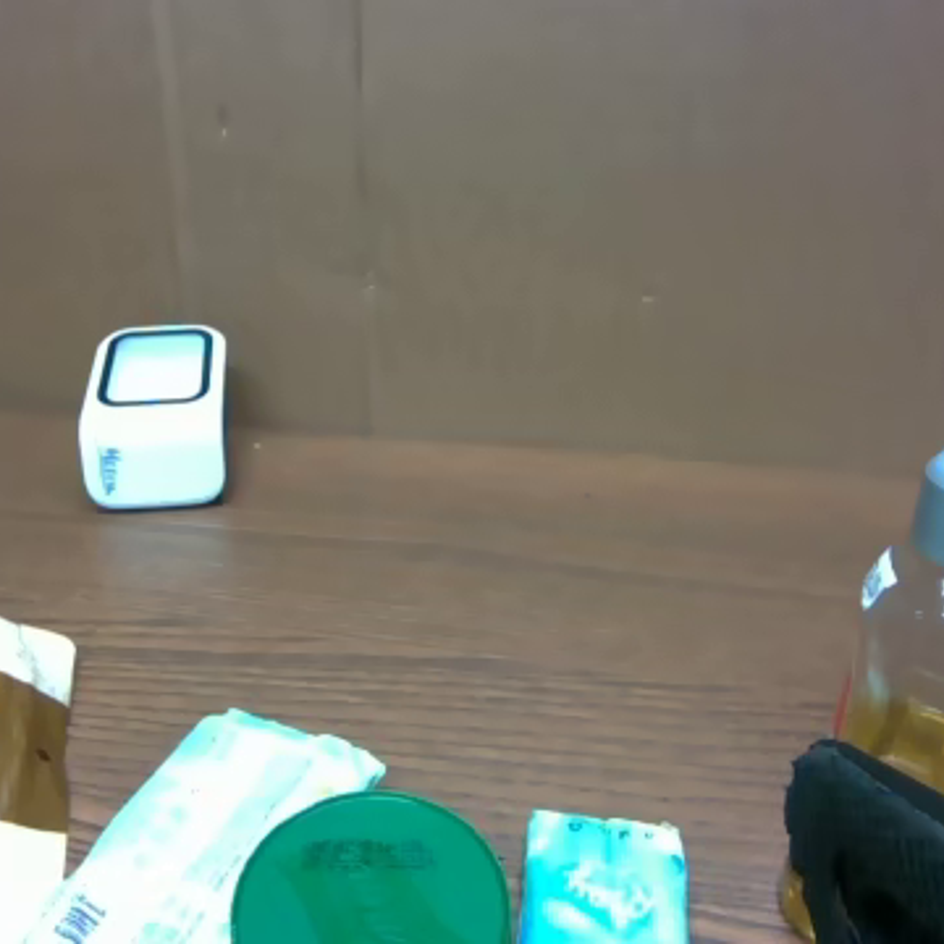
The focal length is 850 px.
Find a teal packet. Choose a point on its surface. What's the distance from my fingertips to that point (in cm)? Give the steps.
Where the fingertips would meet: pixel (381, 780), depth ≈ 9.5 cm
Teal packet: pixel (604, 864), depth ≈ 26.9 cm
Ahead = object depth − fingertip depth = 26.9 − 9.5 = 17.4 cm
Right of the fingertips ≈ 7.0 cm
Down from the fingertips ≈ 9.1 cm
Distance = √(ahead² + right² + down²) = √(17.4² + 7.0² + 9.1²) = 20.8 cm
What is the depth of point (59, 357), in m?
0.70
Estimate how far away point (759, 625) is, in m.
0.42
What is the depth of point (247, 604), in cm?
45.1
